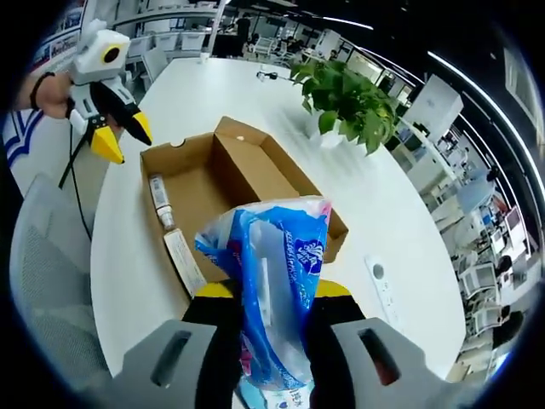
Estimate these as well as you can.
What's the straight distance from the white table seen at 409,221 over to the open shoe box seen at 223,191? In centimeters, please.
approx. 64.3 centimeters
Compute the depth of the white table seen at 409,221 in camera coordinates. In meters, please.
approx. 0.532 meters
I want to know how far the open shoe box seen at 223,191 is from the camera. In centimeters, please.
approx. 35.9 centimeters
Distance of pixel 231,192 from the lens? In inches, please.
approx. 13.6 inches
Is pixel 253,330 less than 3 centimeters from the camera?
nope
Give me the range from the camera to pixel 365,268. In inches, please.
approx. 14.0 inches
